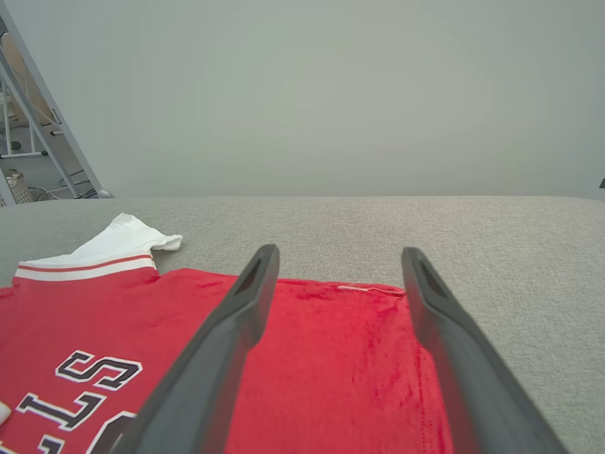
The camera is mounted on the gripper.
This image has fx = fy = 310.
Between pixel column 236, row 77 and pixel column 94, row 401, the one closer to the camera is pixel column 94, row 401.
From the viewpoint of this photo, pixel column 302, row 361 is 22.4 cm away.
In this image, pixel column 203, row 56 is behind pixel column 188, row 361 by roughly 50.8 cm.
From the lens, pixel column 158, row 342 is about 25.7 cm away.
